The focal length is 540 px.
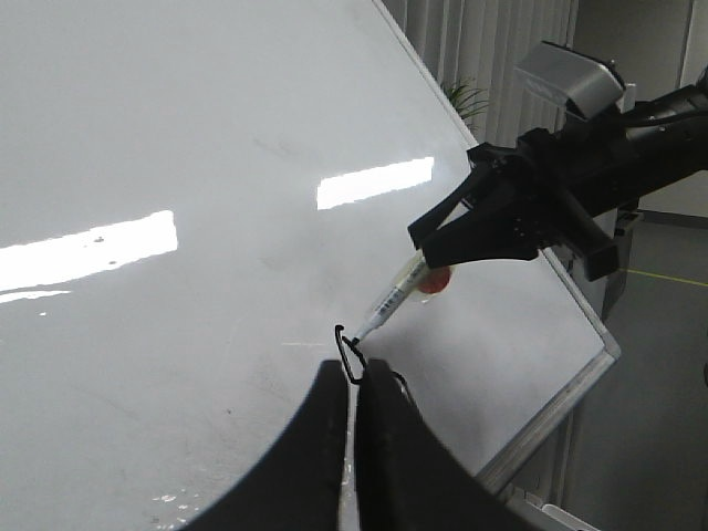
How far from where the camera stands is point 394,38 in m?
0.73

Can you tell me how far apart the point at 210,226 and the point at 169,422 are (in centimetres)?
13.6

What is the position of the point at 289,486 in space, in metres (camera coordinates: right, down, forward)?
(-0.008, 0.030, 0.069)

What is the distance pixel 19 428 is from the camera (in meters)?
0.25

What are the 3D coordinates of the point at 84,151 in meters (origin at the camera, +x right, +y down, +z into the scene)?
(-0.169, -0.058, 0.345)

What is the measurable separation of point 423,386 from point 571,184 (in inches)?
7.54

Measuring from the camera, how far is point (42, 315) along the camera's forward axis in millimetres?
283

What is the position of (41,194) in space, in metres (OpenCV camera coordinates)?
(-0.179, -0.028, 0.314)

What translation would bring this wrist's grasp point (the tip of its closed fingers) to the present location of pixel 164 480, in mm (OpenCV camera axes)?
(-96, 87, 163)

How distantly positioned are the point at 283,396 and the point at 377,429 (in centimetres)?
27.5

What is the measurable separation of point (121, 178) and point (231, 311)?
4.36 inches

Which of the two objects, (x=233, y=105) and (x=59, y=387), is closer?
(x=59, y=387)

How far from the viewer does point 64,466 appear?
25.6 cm

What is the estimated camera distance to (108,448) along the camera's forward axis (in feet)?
0.89

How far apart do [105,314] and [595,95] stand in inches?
11.55

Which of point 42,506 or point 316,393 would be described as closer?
point 316,393

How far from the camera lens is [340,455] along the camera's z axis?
7.9cm

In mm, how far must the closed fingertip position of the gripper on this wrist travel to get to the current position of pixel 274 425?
234

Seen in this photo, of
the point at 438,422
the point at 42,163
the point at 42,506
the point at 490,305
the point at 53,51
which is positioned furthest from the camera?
the point at 490,305

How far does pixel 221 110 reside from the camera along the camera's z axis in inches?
17.52

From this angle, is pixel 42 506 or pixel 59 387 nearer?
pixel 42 506

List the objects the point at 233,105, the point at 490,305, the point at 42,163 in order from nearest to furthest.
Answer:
the point at 42,163 < the point at 233,105 < the point at 490,305

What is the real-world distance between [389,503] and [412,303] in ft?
1.34

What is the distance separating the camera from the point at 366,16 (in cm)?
70.9

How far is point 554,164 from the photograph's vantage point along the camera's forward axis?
34.1cm

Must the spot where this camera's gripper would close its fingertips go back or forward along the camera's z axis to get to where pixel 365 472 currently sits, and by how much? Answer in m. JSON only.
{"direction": "back", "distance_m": 0.026}

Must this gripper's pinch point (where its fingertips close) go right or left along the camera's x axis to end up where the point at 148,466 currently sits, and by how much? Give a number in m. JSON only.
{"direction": "left", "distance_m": 0.104}
